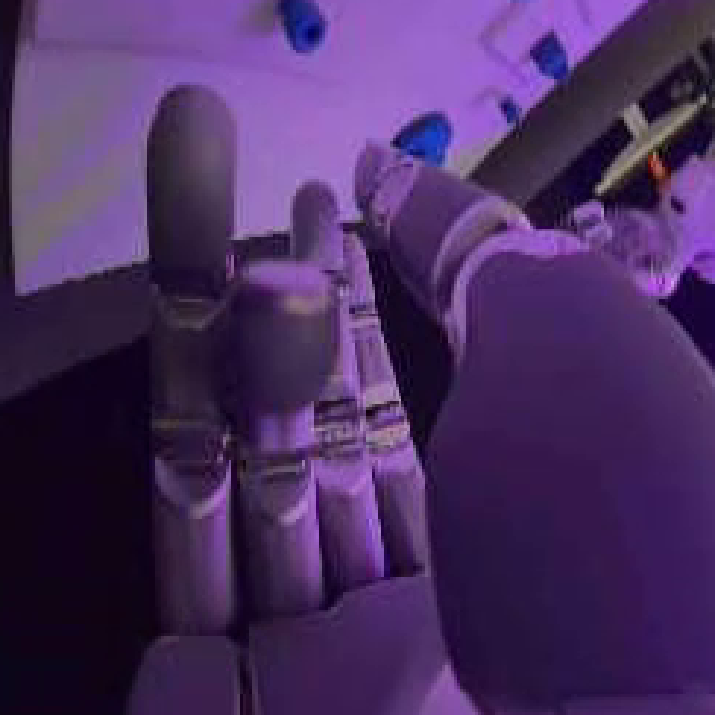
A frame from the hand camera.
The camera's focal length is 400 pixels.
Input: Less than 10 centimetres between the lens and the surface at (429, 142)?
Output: No.
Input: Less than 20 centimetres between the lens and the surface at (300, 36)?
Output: Yes.
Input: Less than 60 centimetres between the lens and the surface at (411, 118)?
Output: Yes.
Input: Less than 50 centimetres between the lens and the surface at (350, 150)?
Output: Yes.
